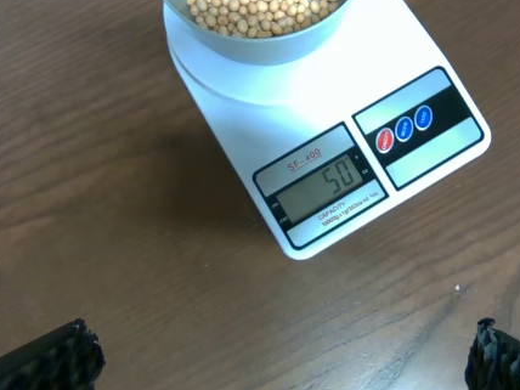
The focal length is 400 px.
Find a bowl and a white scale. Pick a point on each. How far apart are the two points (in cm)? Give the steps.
Bowl: pixel (281, 49), depth ≈ 20.6 cm
White scale: pixel (346, 125), depth ≈ 24.6 cm
Difference across the image ≈ 5.1 cm
Depth difference = 24.6 - 20.6 = 4.0 cm
Total distance = √(difference across the image² + depth difference²) = √(5.1² + 4.0²) = 6.5 cm
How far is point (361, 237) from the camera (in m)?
0.255
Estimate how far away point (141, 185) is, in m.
0.268
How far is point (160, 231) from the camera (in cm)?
26.2
